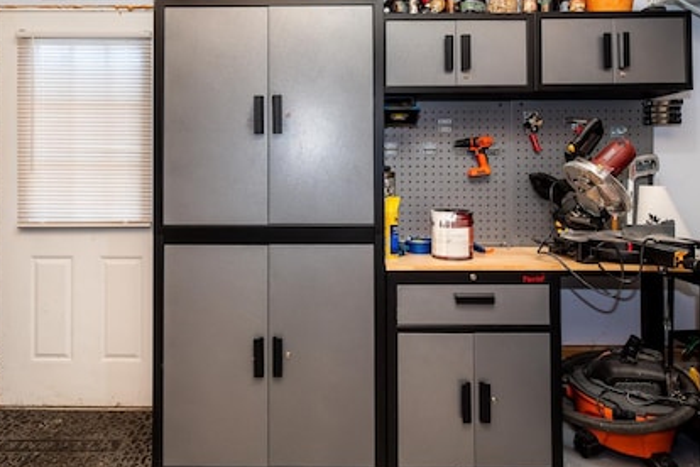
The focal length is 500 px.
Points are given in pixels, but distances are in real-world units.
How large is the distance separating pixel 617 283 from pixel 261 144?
1850 mm

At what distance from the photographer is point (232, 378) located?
79.8 inches

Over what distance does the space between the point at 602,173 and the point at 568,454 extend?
1238 millimetres

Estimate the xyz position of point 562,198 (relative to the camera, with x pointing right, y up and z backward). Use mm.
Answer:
(989, 167, -2378)

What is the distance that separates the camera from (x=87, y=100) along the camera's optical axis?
2.53 meters

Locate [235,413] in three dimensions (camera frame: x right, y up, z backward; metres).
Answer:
(-0.47, -0.72, -2.04)

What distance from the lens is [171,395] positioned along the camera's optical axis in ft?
6.63

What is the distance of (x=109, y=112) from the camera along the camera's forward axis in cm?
254

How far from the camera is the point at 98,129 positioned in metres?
2.55

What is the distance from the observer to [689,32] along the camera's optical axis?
2.20 metres

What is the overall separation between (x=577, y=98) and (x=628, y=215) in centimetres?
63

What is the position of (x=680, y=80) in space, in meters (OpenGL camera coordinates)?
(1.43, 0.67, -2.21)

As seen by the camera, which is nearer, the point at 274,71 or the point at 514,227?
the point at 274,71

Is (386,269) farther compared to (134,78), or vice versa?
(134,78)

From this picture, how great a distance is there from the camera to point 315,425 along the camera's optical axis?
2.04 m

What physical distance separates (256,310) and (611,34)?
1927mm

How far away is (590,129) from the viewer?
2347 mm

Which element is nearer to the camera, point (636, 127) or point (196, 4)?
point (196, 4)

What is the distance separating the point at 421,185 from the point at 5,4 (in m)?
2.38

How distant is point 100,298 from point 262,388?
120 centimetres

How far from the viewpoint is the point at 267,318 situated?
6.63 feet
